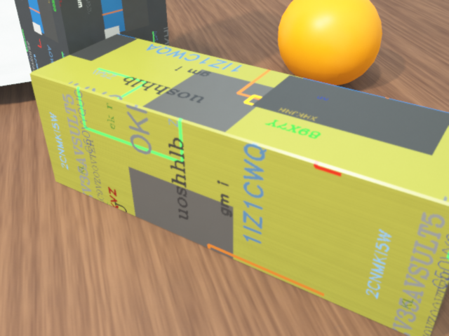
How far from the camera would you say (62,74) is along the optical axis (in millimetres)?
257

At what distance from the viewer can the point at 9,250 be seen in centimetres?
25.2

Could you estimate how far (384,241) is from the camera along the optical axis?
0.19 meters

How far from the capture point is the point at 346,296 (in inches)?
8.48

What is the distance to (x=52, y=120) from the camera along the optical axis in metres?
0.27

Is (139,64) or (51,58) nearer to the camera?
(139,64)

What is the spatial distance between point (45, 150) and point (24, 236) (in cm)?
8.2

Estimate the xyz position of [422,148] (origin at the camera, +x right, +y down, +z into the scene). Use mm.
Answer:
(76, -8, 197)

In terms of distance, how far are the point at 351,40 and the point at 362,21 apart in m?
0.02

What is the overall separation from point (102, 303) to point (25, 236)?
0.210 ft

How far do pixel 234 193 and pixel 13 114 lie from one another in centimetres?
21.7

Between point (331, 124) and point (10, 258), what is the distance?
163mm

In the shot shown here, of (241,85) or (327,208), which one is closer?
(327,208)

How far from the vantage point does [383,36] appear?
48.6cm

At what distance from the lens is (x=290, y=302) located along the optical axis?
0.22 meters

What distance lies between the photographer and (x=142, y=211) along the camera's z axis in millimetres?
265

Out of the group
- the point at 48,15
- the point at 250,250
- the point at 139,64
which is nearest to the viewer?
the point at 250,250

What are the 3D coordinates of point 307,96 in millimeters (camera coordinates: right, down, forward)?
(38, -32, 233)

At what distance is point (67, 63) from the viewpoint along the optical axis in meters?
0.27

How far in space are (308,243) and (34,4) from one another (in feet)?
0.72

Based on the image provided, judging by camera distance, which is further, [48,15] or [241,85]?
[48,15]

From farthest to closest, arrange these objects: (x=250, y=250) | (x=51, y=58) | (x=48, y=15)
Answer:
(x=51, y=58) → (x=48, y=15) → (x=250, y=250)

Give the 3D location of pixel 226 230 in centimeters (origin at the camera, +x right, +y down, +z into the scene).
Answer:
(0.1, 2.9, 23.7)
